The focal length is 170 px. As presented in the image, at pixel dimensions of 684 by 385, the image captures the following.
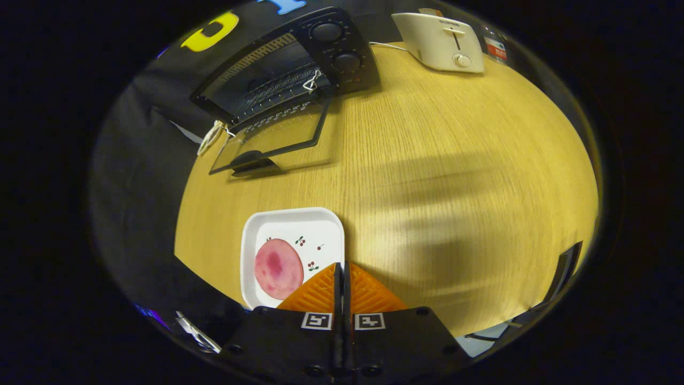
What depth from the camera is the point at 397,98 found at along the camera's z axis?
0.191 metres

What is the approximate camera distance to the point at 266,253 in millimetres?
176

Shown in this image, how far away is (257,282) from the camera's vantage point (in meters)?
0.168

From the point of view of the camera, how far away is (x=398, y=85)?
19.9cm

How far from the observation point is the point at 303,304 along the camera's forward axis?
0.078 metres

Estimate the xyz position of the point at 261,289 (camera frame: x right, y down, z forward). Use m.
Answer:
(-0.107, 0.134, 0.164)

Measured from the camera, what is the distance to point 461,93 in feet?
0.511

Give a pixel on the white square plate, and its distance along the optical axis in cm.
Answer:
(320, 224), 17.1 cm

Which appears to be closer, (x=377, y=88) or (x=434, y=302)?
(x=434, y=302)

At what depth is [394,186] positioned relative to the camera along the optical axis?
0.521ft

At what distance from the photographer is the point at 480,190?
125 millimetres

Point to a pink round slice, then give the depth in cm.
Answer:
(278, 268), 16.4 cm

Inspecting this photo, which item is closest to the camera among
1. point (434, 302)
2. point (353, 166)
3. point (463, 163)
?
point (434, 302)

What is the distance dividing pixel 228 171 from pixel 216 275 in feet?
0.789

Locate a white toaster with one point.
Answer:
[441, 43]

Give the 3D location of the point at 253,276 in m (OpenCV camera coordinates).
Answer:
(-0.119, 0.118, 0.172)

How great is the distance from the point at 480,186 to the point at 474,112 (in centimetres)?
11.5

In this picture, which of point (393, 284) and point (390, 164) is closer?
point (393, 284)

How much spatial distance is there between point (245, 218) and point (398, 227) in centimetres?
21.4

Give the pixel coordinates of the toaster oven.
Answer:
(299,64)

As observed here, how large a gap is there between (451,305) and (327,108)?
283mm

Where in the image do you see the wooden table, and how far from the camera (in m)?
[453,187], 0.136 m
